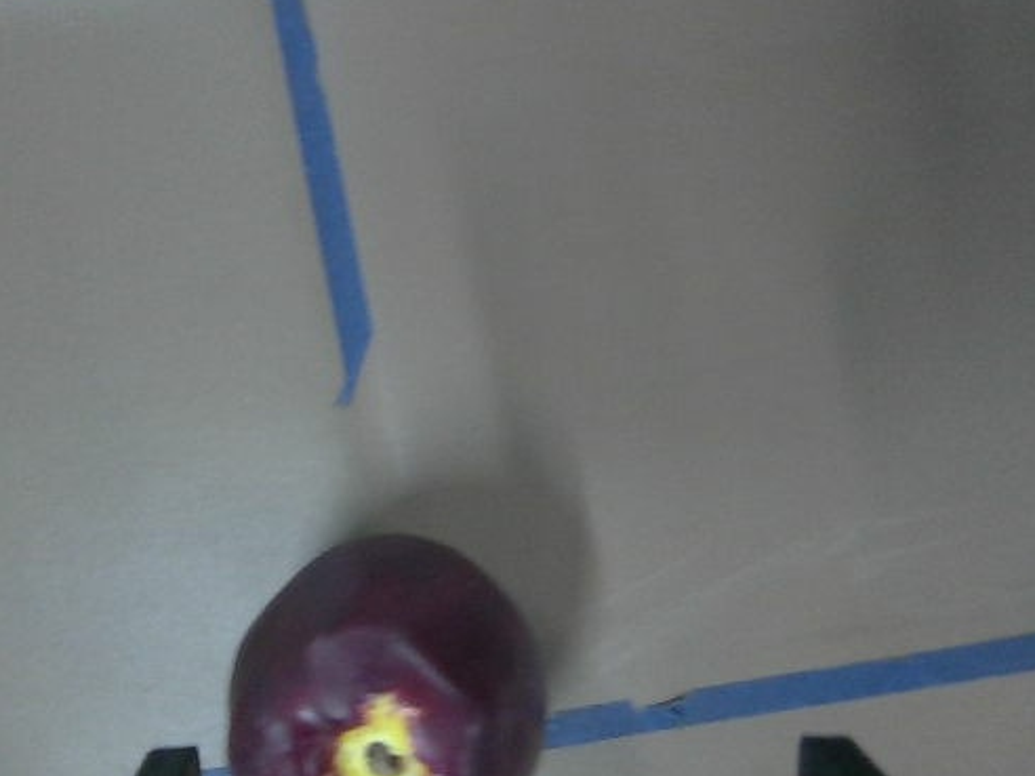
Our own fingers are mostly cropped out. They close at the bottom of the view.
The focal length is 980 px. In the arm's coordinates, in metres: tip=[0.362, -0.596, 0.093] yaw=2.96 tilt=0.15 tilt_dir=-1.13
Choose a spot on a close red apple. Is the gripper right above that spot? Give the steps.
Close red apple: pixel (386, 688)
Where the gripper would land: (497, 684)
Offset right in the image ≈ -0.023 m
Offset up in the image ≈ 0.001 m
Image right, in the arm's axes = (cos(yaw), sin(yaw)) = (cos(2.96), sin(2.96)) = (-0.984, 0.181)
Image up, in the arm's axes = (-sin(yaw), cos(yaw)) = (-0.181, -0.984)
Move = offset right × image right + offset up × image up = -0.023 × (-0.984, 0.181) + 0.001 × (-0.181, -0.984) = (0.022, -0.005) m
Target = tip + move = (0.362, -0.596) + (0.022, -0.005) = (0.384, -0.601) m
Distance to move = √(0.022² + (-0.005)²) = 0.023 m
Lined up (within 0.02 m)? 0.023 ≥ 0.02, so no
